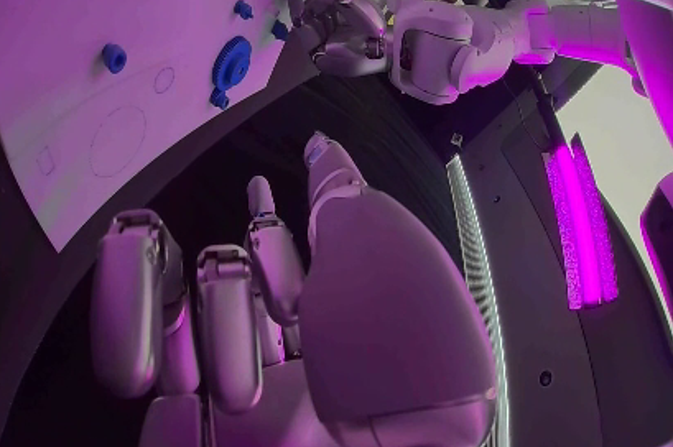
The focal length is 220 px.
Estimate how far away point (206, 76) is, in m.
0.215
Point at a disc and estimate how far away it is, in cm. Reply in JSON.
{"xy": [234, 61], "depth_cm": 22.4}
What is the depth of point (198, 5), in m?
0.134
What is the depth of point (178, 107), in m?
0.203
